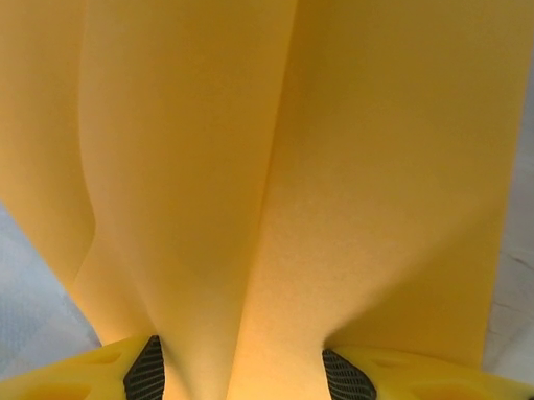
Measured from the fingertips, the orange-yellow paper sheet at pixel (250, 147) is 5 centimeters away.
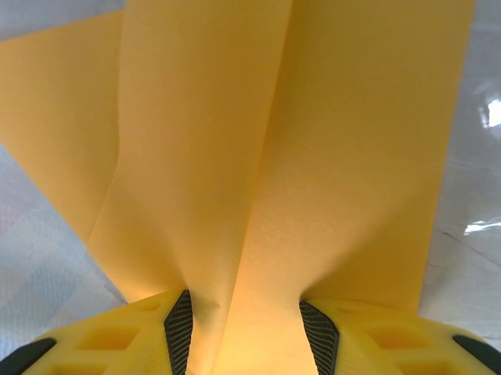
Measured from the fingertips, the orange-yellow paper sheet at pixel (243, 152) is 6 centimeters away.
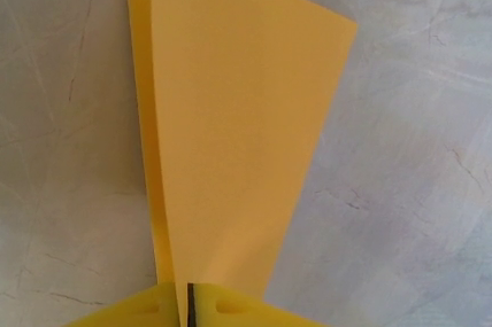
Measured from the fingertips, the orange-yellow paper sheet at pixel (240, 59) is 6 centimeters away.
